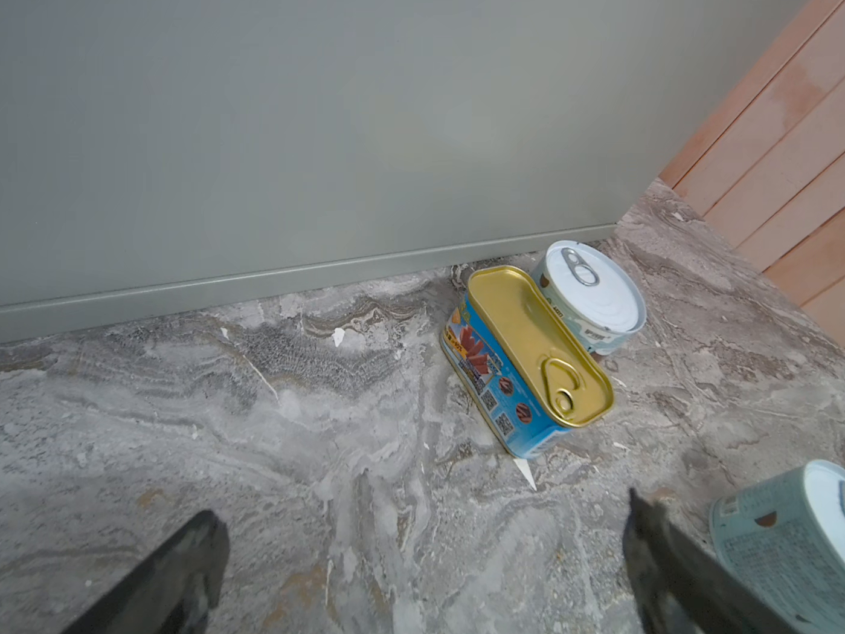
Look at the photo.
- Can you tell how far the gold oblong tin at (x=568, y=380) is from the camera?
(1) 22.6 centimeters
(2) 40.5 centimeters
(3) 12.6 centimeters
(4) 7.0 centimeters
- 1
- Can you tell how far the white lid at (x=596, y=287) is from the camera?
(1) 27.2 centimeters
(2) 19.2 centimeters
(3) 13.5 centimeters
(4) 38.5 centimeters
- 1
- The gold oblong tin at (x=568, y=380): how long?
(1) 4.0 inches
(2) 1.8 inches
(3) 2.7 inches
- 1
